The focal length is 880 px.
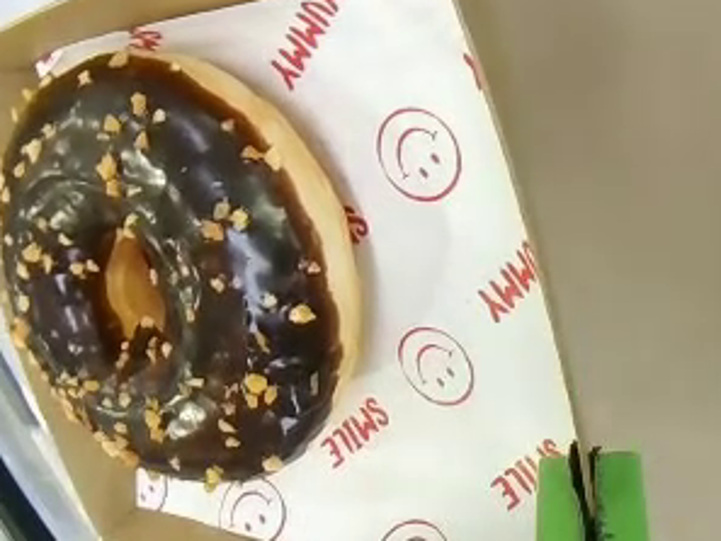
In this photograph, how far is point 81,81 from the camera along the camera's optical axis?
160mm

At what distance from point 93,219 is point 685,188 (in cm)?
30.1

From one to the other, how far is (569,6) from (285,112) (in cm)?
24.6

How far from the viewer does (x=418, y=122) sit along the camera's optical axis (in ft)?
0.48

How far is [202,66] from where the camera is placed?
15.7 centimetres

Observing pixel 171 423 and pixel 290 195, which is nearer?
pixel 290 195

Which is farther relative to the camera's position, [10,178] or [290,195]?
[10,178]

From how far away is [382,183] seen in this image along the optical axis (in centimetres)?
15.2

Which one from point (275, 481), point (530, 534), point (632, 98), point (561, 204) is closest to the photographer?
point (530, 534)

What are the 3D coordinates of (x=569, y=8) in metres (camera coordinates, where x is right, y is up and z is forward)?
(0.088, 0.114, 0.363)

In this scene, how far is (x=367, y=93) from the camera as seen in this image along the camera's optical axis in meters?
0.15

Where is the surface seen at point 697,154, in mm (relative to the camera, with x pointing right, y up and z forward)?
(152, 53, 377)

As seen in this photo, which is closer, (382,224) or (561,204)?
(382,224)

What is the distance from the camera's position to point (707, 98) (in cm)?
36.5

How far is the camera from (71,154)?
16.2cm

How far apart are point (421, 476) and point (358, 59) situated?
8.1 centimetres

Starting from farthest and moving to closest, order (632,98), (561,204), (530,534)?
(561,204)
(632,98)
(530,534)

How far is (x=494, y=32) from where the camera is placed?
0.38m

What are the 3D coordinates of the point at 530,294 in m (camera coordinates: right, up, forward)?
(0.029, -0.004, 0.147)

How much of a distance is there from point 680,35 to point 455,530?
268mm

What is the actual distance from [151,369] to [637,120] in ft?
0.92

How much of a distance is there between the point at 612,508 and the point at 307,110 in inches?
3.37

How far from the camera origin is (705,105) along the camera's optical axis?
0.37 metres
